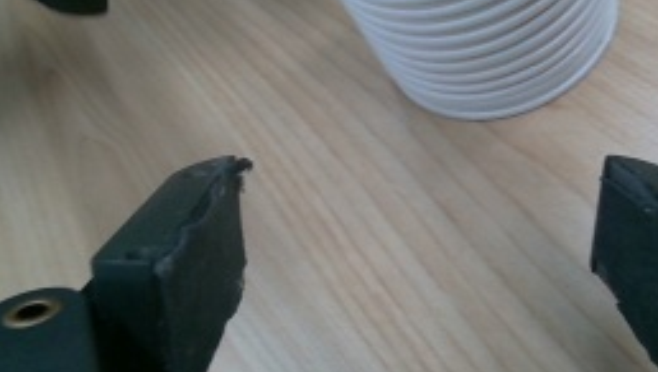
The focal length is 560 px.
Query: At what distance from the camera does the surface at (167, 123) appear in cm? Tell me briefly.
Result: It's roughly 22.2 centimetres from the lens.
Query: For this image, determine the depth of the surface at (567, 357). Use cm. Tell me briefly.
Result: 12.6 centimetres or so.
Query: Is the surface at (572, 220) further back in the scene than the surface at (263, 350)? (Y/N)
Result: N
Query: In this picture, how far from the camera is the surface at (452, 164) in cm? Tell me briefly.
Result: Its depth is about 15.8 centimetres.
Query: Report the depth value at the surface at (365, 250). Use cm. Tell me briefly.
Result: 16.0 centimetres or so.
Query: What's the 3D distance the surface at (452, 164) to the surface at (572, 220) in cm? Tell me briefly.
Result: About 3.7 centimetres.
